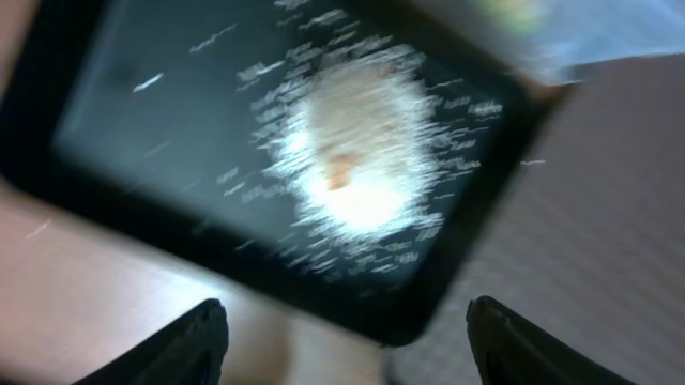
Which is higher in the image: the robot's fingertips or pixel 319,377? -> In the image, the robot's fingertips appear higher than pixel 319,377.
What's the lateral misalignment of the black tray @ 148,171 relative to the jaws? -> Roughly 12.5 cm left for the black tray @ 148,171.
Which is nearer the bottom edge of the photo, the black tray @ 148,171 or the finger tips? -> The finger tips are nearer the bottom of the photo than the black tray @ 148,171.
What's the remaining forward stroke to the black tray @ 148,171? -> 13.3 cm in the pointing direction.
